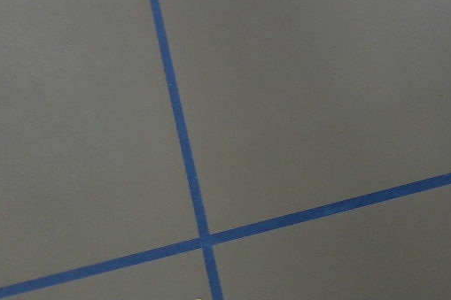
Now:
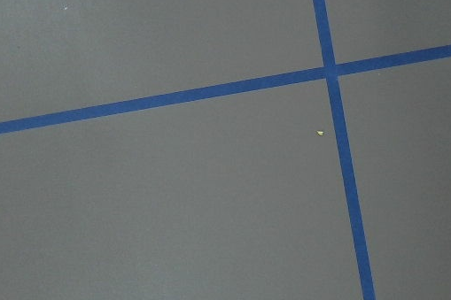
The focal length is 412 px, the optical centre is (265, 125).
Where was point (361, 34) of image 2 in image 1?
[230, 205]
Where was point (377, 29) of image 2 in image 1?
[244, 200]
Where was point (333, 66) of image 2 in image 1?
[208, 237]
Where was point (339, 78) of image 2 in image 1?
[214, 247]
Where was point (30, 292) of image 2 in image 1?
out of view
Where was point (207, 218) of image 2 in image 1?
out of view
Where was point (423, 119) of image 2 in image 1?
[290, 281]
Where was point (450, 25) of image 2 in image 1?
[305, 192]
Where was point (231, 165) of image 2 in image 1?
out of view
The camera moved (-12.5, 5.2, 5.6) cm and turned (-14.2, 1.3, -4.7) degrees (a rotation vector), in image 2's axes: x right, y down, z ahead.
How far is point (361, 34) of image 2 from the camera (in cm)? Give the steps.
Same point in image 1: (230, 205)
Lens distortion: small
Without the rotation = (230, 205) rotated by (14.2, -1.3, 4.7) degrees = (219, 99)
Shift in x = 219 − 361 = -142 px
Pixels from centre = 219 − 265 = -46 px
Depth = (focal length × move right − pixels from centre × move ahead) ÷ shift = (412 × (-12.5) − (-46) × 5.6) ÷ (-142) = (-5150 − (-257.6)) ÷ (-142) = -4892.4 ÷ (-142) = 34.5 cm
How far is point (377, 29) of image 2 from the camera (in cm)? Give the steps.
Same point in image 1: (244, 200)
Lens distortion: small
Without the rotation = (244, 200) rotated by (14.2, -1.3, 4.7) degrees = (233, 95)
Shift in x = 233 − 377 = -144 px
Pixels from centre = 233 − 265 = -32 px
Depth = (focal length × move right − pixels from centre × move ahead) ÷ shift = (412 × (-12.5) − (-32) × 5.6) ÷ (-144) = (-5150 − (-179.2)) ÷ (-144) = -4970.8 ÷ (-144) = 34.5 cm
